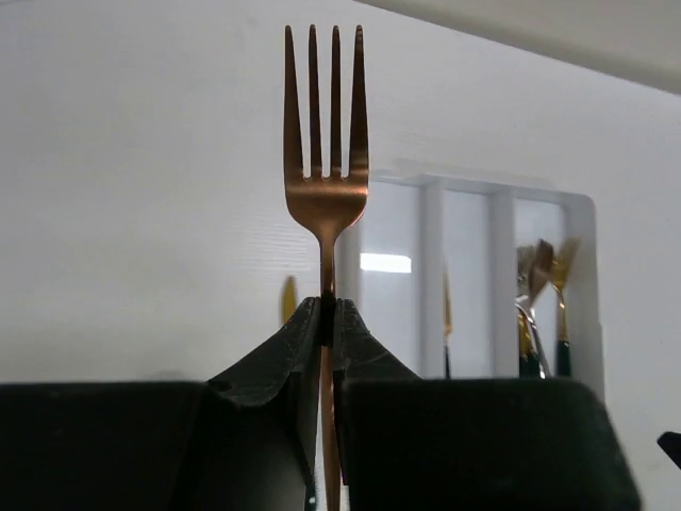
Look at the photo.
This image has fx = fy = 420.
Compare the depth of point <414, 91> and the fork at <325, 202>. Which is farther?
point <414, 91>

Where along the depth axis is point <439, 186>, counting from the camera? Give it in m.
0.395

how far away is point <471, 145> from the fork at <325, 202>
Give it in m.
0.335

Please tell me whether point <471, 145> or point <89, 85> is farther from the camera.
point <471, 145>

